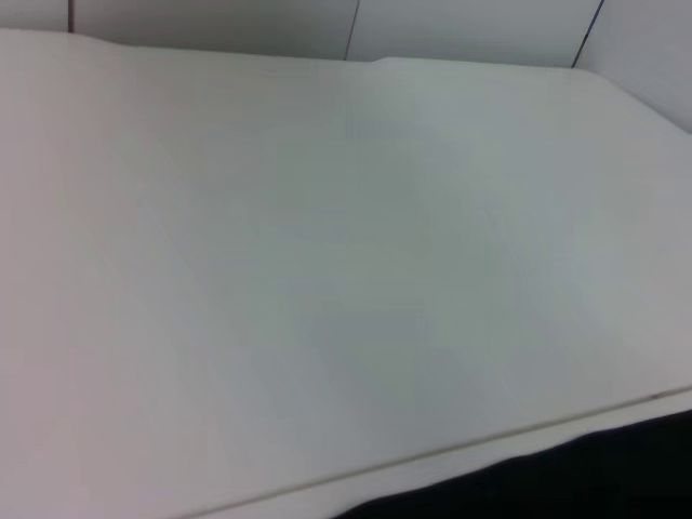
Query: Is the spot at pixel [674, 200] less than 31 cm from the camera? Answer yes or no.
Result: No
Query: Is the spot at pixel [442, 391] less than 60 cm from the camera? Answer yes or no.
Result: Yes
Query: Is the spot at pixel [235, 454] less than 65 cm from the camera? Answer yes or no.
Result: Yes
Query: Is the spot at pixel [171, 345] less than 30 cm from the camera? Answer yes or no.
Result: No
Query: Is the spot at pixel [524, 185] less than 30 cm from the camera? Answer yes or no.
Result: No
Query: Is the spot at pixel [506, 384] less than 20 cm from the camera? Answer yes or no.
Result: No
